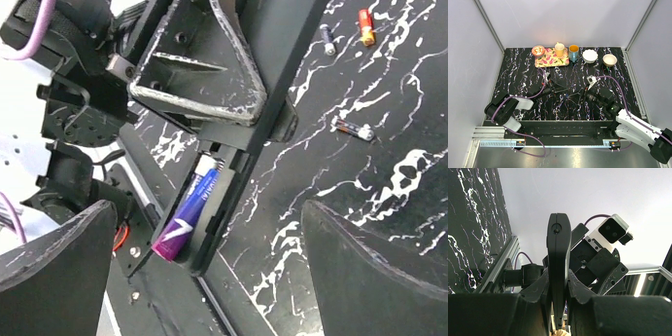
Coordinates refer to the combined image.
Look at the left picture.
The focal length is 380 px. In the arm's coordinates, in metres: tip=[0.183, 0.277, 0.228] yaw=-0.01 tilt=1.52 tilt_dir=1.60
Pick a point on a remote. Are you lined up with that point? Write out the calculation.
Remote: pixel (274, 41)
Where the gripper would land if it went straight down: (222, 218)
Offset right in the image ≈ 0.039 m
Offset up in the image ≈ 0.070 m
Image right, in the arm's axes = (cos(yaw), sin(yaw)) = (cos(-0.01), sin(-0.01)) = (1.000, -0.010)
Image up, in the arm's axes = (-sin(yaw), cos(yaw)) = (0.010, 1.000)
Move = offset right × image right + offset up × image up = 0.039 × (1.000, -0.010) + 0.070 × (0.010, 1.000) = (0.040, 0.070) m
New position = tip + move = (0.183, 0.277) + (0.040, 0.070) = (0.223, 0.347) m
Length of the move = √(0.040² + 0.070²) = 0.081 m
Lined up (within 0.02 m)? 0.081 ≥ 0.02, so no
